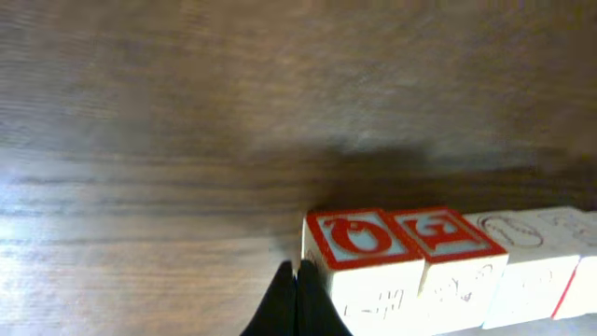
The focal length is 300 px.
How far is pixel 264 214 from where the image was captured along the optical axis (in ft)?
0.342

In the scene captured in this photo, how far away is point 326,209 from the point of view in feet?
0.357

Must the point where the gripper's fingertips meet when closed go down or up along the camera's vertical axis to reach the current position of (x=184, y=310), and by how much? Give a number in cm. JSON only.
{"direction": "down", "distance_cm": 1.9}

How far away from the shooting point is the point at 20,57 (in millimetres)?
73

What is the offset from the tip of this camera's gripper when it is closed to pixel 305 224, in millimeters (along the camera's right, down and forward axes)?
(3, -14, 9)

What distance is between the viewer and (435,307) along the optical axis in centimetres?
9.3

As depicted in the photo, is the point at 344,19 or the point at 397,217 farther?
the point at 397,217

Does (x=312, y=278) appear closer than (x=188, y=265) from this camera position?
Yes

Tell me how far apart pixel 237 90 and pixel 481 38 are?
0.261 ft

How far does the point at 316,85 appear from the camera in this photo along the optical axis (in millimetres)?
91

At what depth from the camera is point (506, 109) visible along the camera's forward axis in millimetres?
109

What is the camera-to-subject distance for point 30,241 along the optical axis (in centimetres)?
9.0

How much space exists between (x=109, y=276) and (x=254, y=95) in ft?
0.253

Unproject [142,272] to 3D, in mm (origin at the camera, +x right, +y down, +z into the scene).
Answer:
(-54, 35, 102)

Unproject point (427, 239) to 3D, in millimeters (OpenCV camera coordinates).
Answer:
(41, 23, 97)

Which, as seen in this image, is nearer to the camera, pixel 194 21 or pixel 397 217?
pixel 194 21

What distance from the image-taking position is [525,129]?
0.114 m

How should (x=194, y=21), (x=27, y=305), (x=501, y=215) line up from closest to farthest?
1. (x=194, y=21)
2. (x=27, y=305)
3. (x=501, y=215)

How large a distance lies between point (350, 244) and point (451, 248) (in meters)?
0.032

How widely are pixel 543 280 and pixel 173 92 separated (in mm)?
134

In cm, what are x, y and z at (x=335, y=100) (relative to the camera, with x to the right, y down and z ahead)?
(1.1, -2.1, 9.4)

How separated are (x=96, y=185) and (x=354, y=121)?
81mm

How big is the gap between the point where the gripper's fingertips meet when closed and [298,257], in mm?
19

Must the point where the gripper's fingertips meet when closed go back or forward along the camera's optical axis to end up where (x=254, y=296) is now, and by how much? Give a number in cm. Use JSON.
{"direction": "forward", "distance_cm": 2.2}

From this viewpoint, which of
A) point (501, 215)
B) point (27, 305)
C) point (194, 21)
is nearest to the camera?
point (194, 21)

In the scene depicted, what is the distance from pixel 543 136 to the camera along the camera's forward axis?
118 millimetres

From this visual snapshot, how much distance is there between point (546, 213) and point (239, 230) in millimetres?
127
